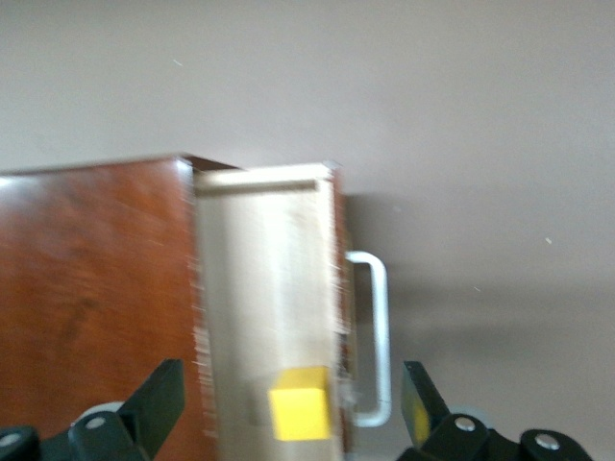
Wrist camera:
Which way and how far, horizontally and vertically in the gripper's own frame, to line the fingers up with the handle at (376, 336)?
The gripper should go 10 cm to the right and 10 cm down.

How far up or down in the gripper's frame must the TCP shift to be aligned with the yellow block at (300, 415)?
You'd move 12 cm down.

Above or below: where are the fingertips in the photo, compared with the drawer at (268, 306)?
The fingertips appear below the drawer at (268, 306) in the photo.

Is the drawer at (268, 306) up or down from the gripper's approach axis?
You'd move down.

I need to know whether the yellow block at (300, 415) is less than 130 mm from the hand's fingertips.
No.

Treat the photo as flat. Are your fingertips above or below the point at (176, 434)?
In the photo, the fingertips are above the point at (176, 434).

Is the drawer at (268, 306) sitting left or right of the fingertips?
It's left for the drawer at (268, 306).

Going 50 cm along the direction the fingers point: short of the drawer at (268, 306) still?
No.

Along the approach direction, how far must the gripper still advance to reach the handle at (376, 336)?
Around 33 cm forward.

